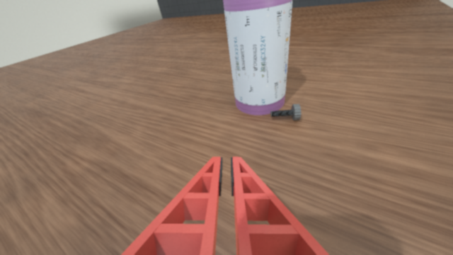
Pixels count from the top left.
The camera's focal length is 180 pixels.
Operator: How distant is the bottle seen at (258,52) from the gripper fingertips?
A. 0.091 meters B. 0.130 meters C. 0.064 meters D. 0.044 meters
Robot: B
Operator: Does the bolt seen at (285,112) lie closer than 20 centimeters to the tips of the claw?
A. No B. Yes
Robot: B
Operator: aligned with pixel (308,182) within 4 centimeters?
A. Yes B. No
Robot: B
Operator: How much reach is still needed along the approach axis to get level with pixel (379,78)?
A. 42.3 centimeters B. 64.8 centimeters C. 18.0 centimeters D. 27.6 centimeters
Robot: C
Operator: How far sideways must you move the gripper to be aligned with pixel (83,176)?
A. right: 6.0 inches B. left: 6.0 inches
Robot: B
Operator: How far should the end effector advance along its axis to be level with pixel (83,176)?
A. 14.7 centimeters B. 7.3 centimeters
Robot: B
